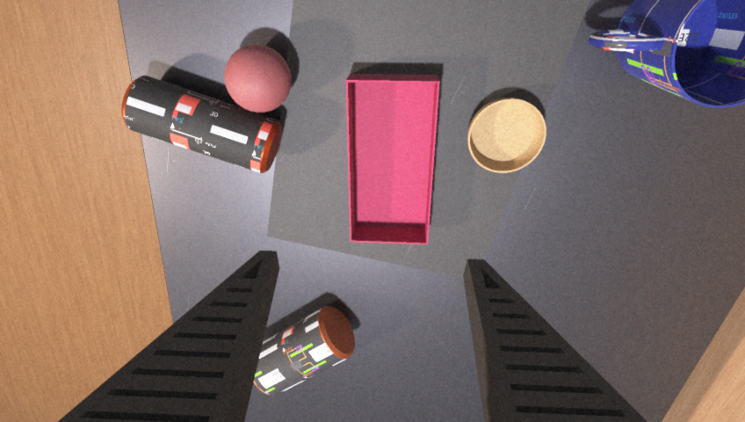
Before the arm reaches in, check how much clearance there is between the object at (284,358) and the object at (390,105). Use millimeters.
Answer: approximately 105 mm
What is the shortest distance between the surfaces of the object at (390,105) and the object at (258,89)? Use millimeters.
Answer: approximately 50 mm
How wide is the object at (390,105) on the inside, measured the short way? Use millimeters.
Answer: approximately 78 mm
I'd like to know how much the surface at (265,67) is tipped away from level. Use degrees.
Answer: approximately 44 deg
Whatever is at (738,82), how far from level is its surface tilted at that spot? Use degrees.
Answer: approximately 89 deg
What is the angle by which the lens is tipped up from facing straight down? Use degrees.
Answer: approximately 28 deg
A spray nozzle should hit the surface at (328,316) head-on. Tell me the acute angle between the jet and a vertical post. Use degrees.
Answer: approximately 90 deg
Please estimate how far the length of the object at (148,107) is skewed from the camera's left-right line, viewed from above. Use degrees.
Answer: approximately 19 deg
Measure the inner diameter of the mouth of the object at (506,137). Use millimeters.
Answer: approximately 67 mm
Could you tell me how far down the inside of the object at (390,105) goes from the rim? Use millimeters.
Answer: approximately 31 mm
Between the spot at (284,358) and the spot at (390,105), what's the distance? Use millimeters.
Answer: approximately 310 mm
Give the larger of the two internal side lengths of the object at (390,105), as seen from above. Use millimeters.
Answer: approximately 161 mm
